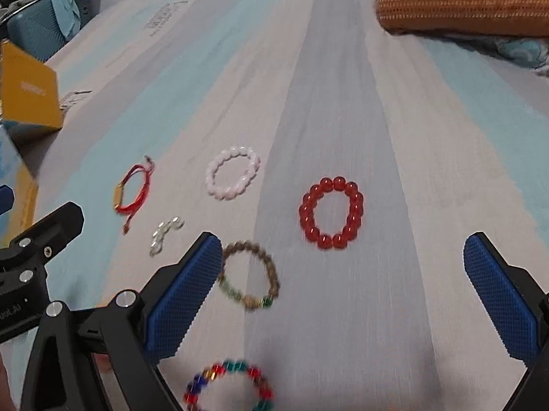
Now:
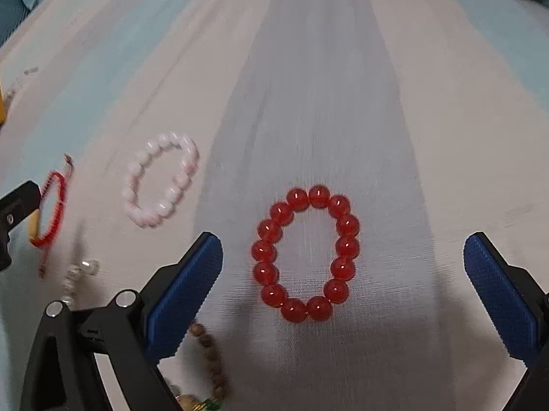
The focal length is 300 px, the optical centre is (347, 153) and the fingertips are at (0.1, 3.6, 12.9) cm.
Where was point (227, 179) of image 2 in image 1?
[281, 172]
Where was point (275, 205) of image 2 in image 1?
[313, 186]
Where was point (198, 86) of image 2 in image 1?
[253, 119]
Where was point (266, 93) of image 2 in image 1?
[303, 125]
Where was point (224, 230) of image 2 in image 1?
[280, 200]
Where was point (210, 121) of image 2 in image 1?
[265, 141]
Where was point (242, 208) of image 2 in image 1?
[292, 187]
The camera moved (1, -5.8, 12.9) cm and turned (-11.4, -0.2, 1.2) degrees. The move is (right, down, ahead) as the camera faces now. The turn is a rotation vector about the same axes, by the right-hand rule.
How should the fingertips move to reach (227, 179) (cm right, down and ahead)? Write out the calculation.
Same point in image 1: (281, 172)
Lens distortion: small
With the camera's turn undone = (281, 172) rotated by (11.4, 0.2, -1.2) degrees = (281, 113)
Shift in y = 113 - 179 = -66 px
Pixels from centre = 113 - 153 = -40 px
Depth = (focal length · move down - pixels from centre · move ahead) / shift = (300 · (-5.8) - (-40) · 12.9) / (-66) = (-1740 - (-516)) / (-66) = -1224 / (-66) = 18.5 cm
Right of the camera ≈ -7.8 cm
Down from the camera ≈ 1.7 cm
Offset = (right, down, depth) - fingertips = (-7.8, 1.7, 18.5) - (0.1, 3.6, 12.9) = (-7.9, -1.9, 5.6) cm
Between the fingers? no
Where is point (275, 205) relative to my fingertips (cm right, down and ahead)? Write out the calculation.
Same point in image 1: (313, 186)
Lens distortion: small
With the camera's turn undone = (313, 186) rotated by (11.4, 0.2, -1.2) degrees = (314, 127)
Shift in y = 127 - 205 = -78 px
Pixels from centre = 127 - 153 = -26 px
Depth = (focal length · move down - pixels from centre · move ahead) / shift = (300 · (-5.8) - (-26) · 12.9) / (-78) = (-1740 - (-335.4)) / (-78) = -1404.6 / (-78) = 18.0 cm
Right of the camera = (x - centre x) · depth / focal length = (275 - 347) · 18.0 / 300 = -4.3 cm
Down from the camera = (y - centre y) · depth / focal length = (205 - 153) · 18.0 / 300 = 3.1 cm
Offset = (right, down, depth) - fingertips = (-4.3, 3.1, 18.0) - (0.1, 3.6, 12.9) = (-4.4, -0.5, 5.1) cm
Between the fingers? no
